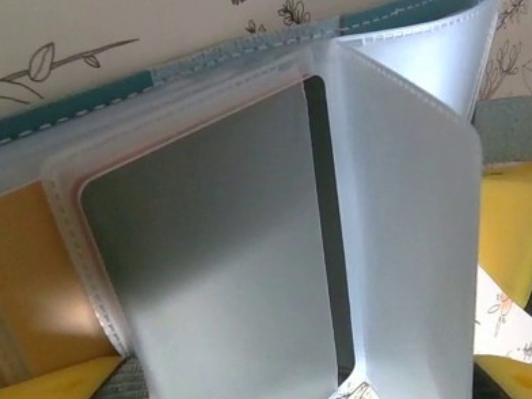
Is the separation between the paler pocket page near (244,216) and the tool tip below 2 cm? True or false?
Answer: False
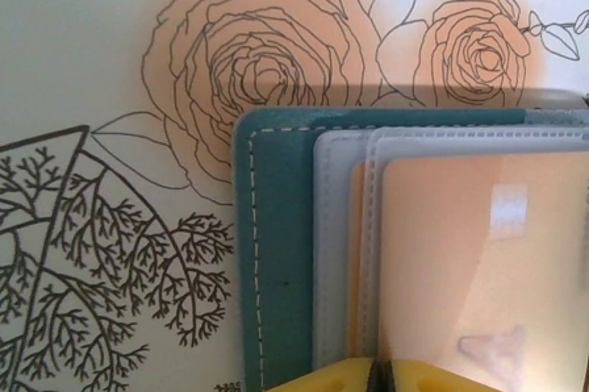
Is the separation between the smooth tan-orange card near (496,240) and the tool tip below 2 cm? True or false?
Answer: False
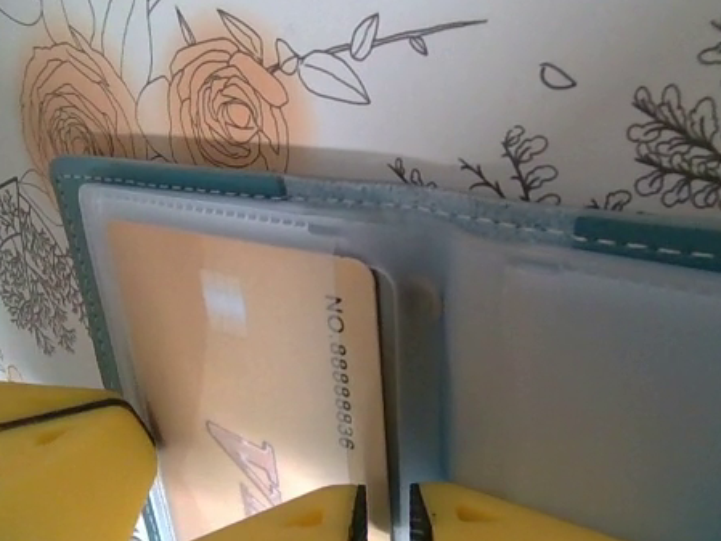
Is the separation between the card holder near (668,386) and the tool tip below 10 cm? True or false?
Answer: True
